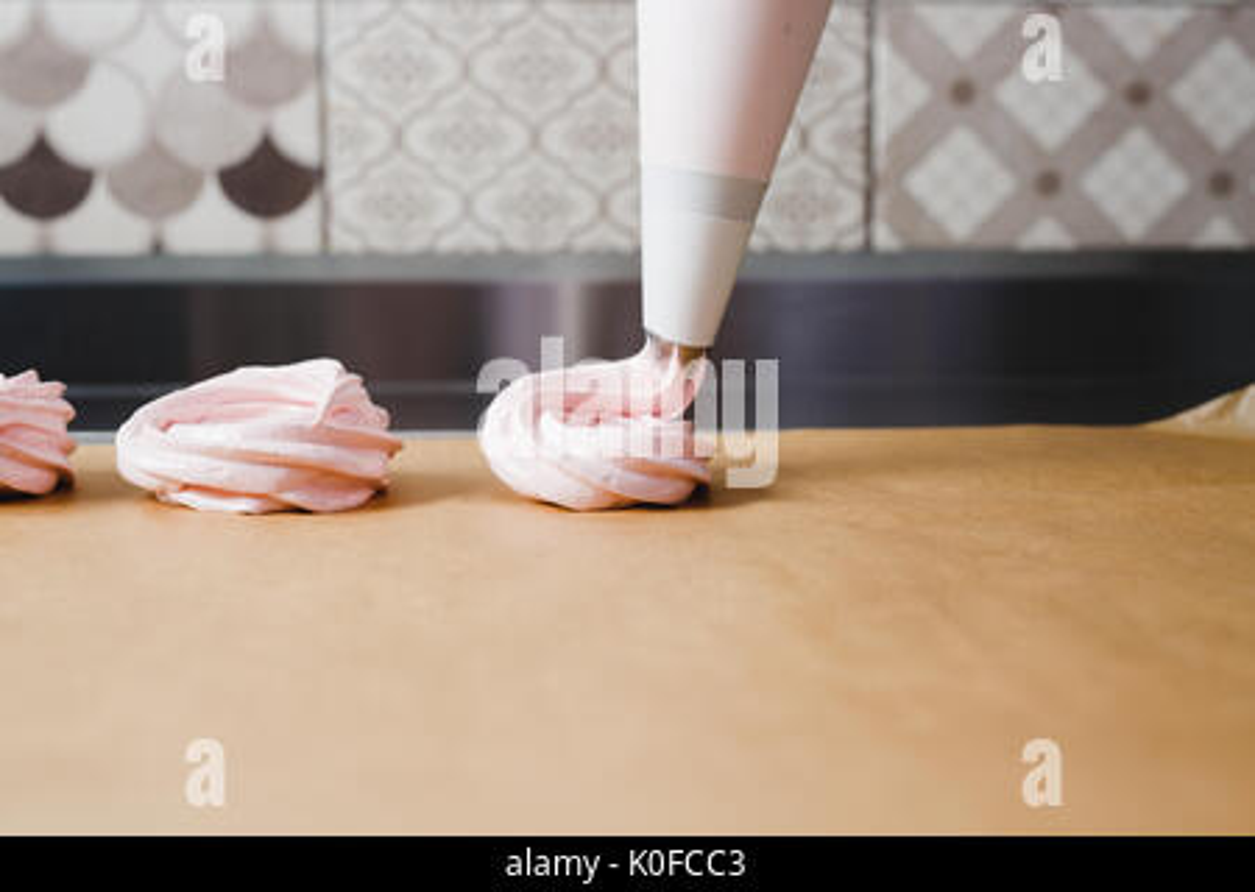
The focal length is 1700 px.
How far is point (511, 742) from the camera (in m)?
0.24
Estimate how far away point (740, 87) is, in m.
0.35
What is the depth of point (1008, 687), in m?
0.26
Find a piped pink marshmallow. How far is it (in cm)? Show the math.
Position in the image: (263, 441)
Endpoints: (118, 450), (397, 439)
Size in pixels = sqrt((397 - 118)^2 + (450 - 439)^2) = 279 px
Physical size: about 6.0 cm
Distance = focal length * physical size / size in pixels = 1700 * 6.0 / 279 = 36.6 cm
